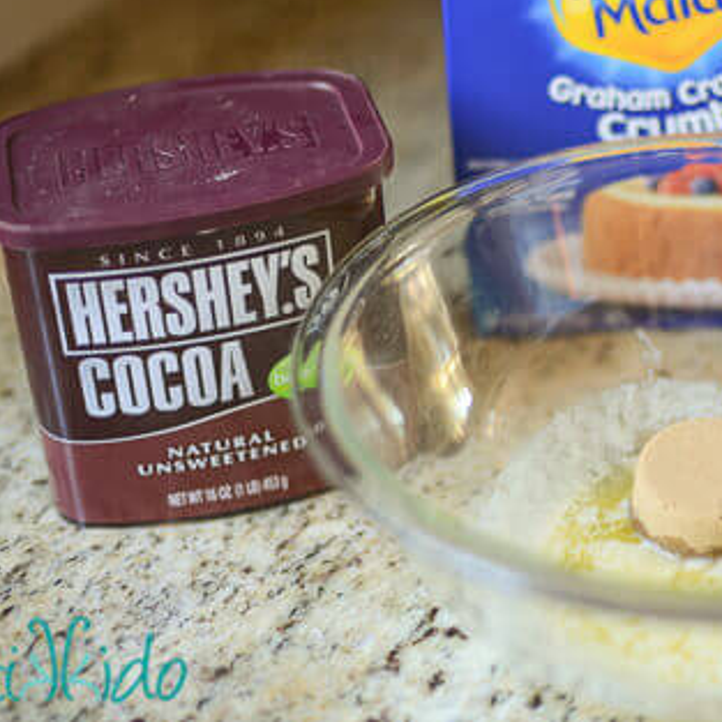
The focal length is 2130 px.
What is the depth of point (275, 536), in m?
0.680
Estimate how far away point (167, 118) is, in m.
0.683
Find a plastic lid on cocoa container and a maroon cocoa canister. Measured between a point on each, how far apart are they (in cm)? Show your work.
Plastic lid on cocoa container: at (178, 158), depth: about 66.1 cm
Maroon cocoa canister: at (178, 280), depth: about 64.1 cm
Offset across the image: about 3.8 cm
Depth offset = 66.1 - 64.1 = 2.0 cm
Total distance = sqrt(offset across the image^2 + depth offset^2) = sqrt(3.8^2 + 2.0^2) = 4.3 cm
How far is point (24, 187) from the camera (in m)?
0.643
